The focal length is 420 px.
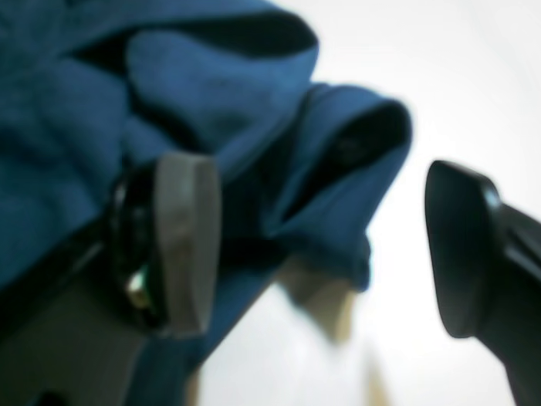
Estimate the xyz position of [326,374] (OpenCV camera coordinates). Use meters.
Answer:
(0.021, 0.065, 0.155)

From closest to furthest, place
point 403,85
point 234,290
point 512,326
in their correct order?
point 512,326, point 234,290, point 403,85

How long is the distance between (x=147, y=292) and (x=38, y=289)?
0.064ft

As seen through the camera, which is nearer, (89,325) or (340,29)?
(89,325)

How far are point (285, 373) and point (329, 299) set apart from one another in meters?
0.034

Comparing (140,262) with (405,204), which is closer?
(140,262)

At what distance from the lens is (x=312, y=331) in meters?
0.164

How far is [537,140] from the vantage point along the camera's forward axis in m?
0.212

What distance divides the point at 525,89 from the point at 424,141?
7.8cm

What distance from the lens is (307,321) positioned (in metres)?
0.167

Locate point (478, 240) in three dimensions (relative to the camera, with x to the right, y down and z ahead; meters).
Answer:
(0.040, 0.007, 0.077)

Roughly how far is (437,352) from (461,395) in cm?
1.7

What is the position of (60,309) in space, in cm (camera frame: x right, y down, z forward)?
(-3.2, 1.7, 7.0)

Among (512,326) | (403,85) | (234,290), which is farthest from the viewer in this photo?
(403,85)

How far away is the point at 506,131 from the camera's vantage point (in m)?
0.216

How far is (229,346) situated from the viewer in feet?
0.536

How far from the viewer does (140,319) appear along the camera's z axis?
0.283 ft

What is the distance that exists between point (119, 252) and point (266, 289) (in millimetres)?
101

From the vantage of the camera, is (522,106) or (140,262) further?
(522,106)

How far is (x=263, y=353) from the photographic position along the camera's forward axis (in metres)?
0.161

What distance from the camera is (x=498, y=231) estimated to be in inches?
2.89

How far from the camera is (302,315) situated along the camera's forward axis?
168mm

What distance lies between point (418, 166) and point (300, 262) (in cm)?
8.0
